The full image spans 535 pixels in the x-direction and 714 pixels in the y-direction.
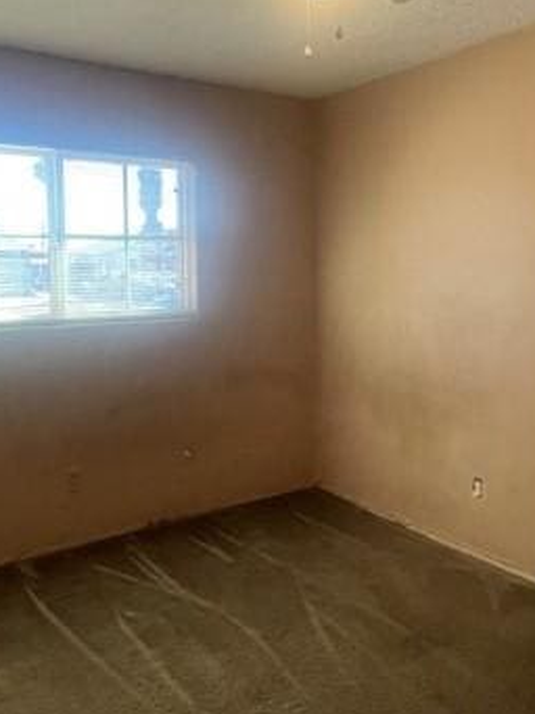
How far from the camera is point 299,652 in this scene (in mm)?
2569

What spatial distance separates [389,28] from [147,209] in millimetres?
1549

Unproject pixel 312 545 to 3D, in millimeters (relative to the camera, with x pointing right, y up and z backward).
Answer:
(228, -966, -3503)

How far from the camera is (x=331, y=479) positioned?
14.2 feet

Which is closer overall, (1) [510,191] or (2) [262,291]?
(1) [510,191]

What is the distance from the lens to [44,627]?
2.72 metres

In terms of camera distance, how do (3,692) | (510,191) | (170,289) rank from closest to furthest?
(3,692) < (510,191) < (170,289)

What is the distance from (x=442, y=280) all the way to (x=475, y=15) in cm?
126

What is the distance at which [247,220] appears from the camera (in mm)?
3904

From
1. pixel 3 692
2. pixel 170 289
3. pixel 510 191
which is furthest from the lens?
pixel 170 289

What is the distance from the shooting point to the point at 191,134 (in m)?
3.64

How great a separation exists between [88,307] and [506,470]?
88.2 inches

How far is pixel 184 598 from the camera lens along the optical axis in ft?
9.68

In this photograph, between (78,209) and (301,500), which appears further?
(301,500)

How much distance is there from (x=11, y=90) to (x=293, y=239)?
1807 millimetres

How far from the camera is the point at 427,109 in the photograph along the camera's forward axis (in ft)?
11.3

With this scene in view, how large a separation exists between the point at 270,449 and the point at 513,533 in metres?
1.52

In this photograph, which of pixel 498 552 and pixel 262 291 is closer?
pixel 498 552

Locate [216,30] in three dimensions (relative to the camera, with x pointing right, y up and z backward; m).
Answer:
(-0.23, 1.44, -2.86)

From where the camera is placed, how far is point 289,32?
2885 mm

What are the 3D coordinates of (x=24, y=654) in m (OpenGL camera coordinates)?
(-0.91, -1.11, -2.54)

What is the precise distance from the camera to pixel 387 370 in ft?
12.6

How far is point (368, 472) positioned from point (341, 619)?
1323 mm
